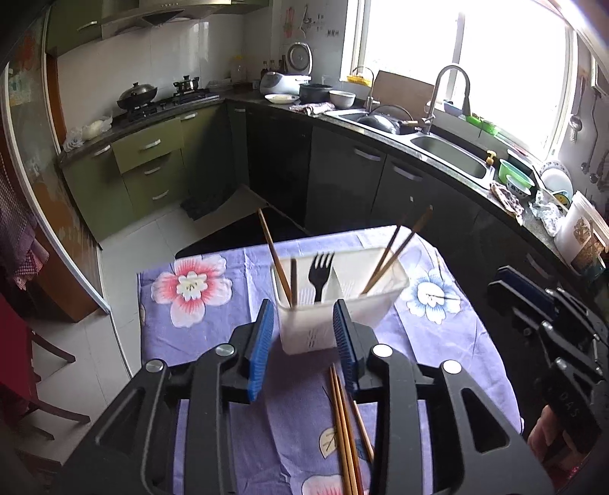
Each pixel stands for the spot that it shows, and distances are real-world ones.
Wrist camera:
<question>Say how far the point at 312,263 is from the point at 288,409.</question>
<answer>20.6 centimetres</answer>
<question>How far is the point at 182,138 from me, looking through this camera?</question>
<answer>128.3 centimetres</answer>
<question>I'd like the distance from the camera to the point at 310,78.</question>
<answer>132.4 centimetres</answer>
